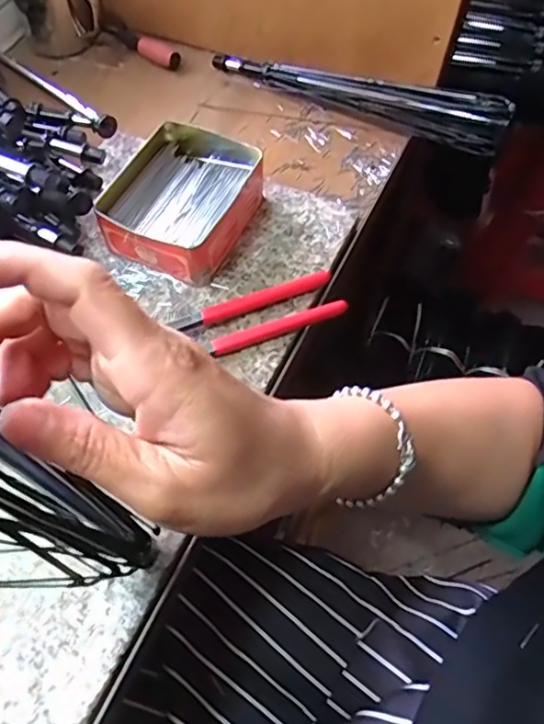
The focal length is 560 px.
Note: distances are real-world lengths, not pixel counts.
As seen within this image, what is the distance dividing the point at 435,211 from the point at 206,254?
1.08 meters

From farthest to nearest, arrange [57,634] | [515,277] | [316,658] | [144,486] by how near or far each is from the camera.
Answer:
1. [515,277]
2. [316,658]
3. [57,634]
4. [144,486]

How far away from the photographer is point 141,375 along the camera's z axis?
6.84 inches

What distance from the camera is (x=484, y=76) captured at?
57.2cm

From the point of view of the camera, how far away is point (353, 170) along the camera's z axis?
1.795 ft

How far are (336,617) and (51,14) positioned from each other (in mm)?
671

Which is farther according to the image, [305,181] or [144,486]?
[305,181]

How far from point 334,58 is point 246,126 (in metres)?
0.13

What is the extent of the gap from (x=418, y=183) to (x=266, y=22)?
79.5 cm

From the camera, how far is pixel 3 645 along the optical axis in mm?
328

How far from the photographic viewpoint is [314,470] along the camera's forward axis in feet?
0.70

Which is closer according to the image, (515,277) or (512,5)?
(512,5)

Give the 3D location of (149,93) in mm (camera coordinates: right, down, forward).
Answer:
(-137, -301, 612)

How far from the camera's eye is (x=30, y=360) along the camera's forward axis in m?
0.20

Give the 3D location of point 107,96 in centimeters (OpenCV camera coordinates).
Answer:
(-18.8, -30.2, 62.0)

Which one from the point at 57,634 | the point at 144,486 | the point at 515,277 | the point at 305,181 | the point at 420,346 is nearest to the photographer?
the point at 144,486

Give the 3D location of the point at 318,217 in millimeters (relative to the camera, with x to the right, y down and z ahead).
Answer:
(40, -125, 483)

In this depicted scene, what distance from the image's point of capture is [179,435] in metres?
0.18

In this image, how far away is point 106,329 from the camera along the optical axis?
17.1 cm

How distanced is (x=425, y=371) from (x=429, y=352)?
0.124 ft

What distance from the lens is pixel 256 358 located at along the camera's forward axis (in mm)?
419

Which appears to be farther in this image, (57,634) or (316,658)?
(316,658)

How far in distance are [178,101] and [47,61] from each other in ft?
0.58
